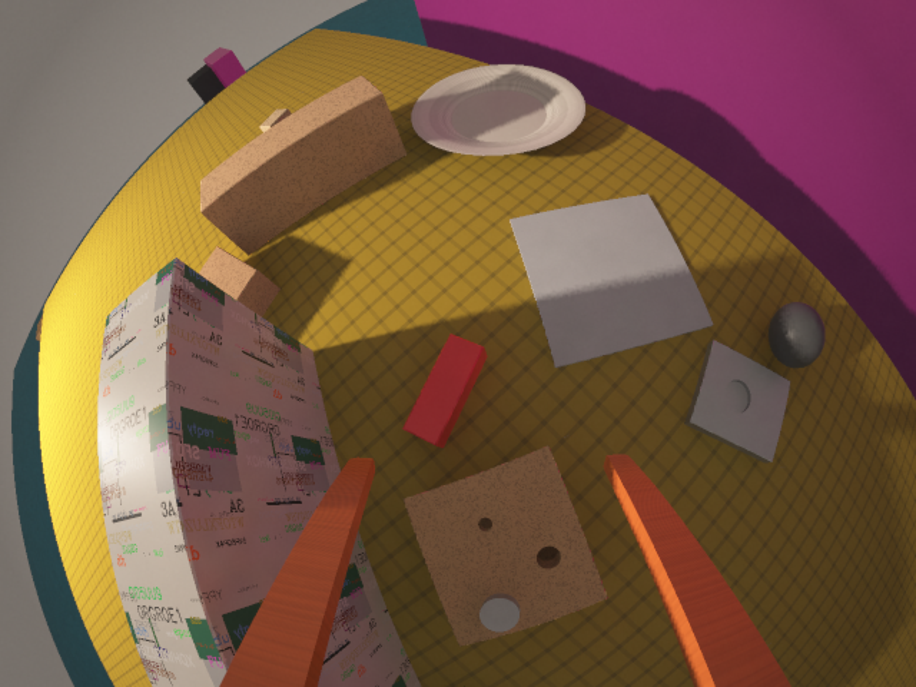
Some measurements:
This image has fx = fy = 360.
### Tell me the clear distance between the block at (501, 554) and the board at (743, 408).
0.08 m

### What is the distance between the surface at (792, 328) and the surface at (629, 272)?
0.11 m

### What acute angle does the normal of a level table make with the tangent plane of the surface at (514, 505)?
90°

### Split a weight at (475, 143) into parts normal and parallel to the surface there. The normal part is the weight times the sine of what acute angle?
68°

